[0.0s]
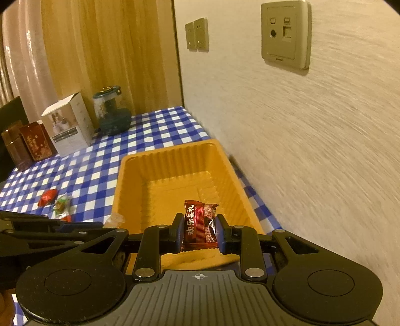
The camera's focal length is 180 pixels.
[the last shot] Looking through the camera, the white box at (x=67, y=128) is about 508 mm away.
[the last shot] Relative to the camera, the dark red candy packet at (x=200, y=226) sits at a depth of 138 mm.
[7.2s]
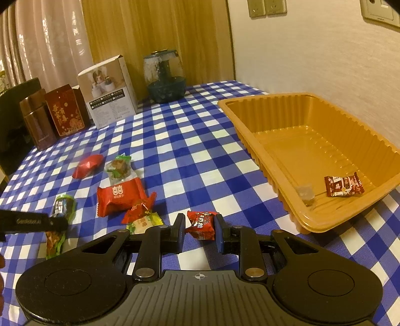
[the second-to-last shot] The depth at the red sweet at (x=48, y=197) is 378 mm.
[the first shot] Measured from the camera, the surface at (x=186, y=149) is 399 mm away.
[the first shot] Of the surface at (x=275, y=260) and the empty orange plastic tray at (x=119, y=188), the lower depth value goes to the surface at (x=275, y=260).
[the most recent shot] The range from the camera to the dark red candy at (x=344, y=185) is 186 mm.
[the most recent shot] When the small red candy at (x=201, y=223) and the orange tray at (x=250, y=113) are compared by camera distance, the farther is the orange tray.
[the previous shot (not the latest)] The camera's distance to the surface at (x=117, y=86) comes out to 563 mm.
